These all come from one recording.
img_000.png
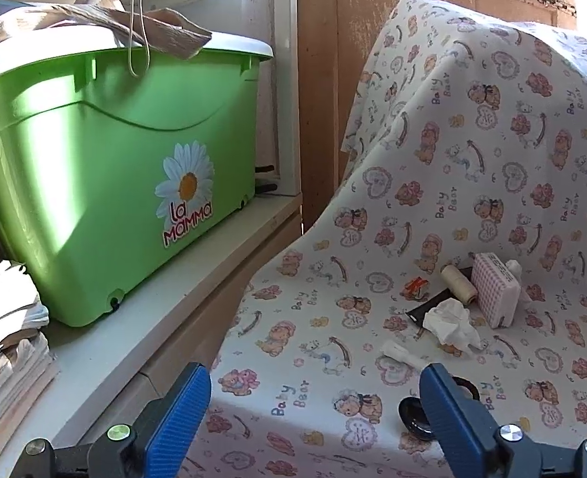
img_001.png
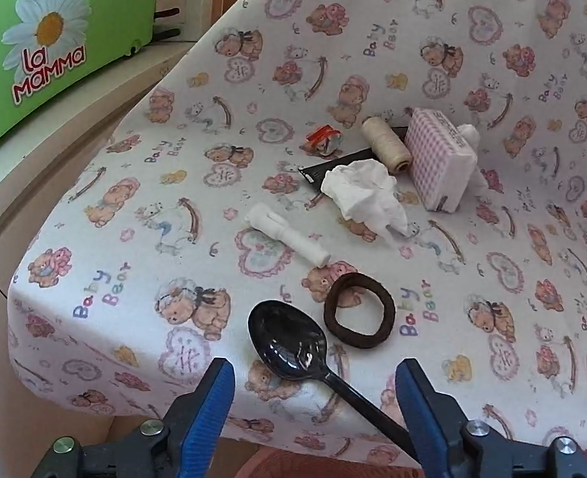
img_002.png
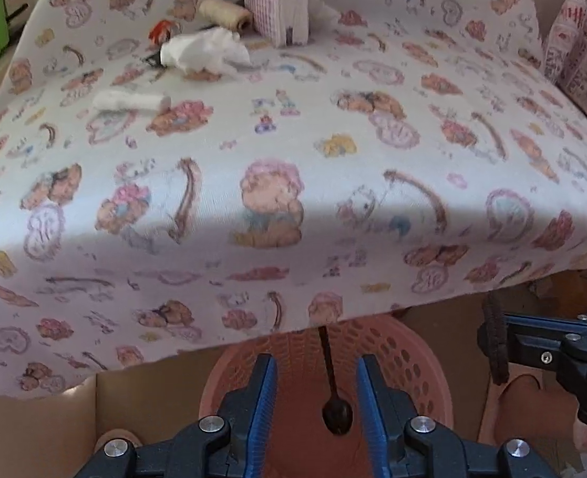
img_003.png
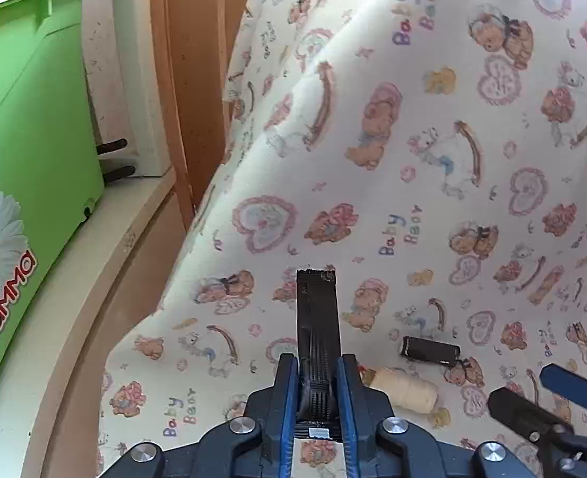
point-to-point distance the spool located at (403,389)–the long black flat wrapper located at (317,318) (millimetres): 110
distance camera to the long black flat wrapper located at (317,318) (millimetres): 134
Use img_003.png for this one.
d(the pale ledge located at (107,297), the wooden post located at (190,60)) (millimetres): 382
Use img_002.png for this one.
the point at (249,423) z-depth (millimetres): 73
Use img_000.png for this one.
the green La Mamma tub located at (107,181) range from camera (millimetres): 255
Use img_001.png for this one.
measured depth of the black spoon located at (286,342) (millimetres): 129
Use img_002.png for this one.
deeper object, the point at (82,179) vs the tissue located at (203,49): tissue located at (203,49)
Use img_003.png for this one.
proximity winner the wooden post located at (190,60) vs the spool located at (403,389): spool
